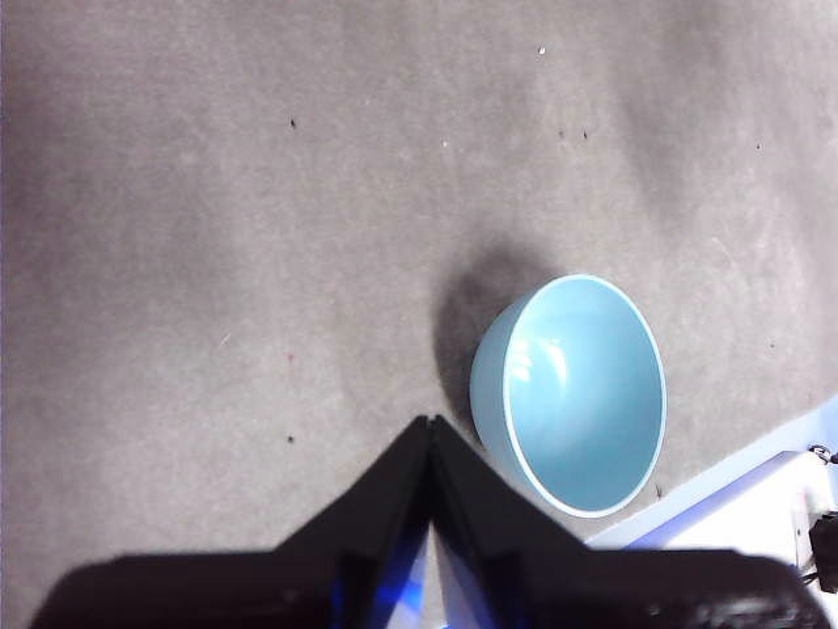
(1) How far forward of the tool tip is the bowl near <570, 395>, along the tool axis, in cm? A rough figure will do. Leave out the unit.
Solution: 21
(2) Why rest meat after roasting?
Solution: Resting helps the meat keep its juices when it is cut.
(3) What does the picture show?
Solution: A light blue bowl sits on a grayish-brown surface in front of a dark gripper.
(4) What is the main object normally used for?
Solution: Holding food
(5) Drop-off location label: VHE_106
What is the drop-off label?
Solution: VHE_106
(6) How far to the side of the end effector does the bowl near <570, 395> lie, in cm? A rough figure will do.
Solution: right: 8
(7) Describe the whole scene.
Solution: A grayish-brown surface with a few small specks fills most of the view, and a light blue bowl rests on it right of center. Dark gripper fingers reach in from the bottom edge. Part of a white object and some dark pieces show at the lower right.
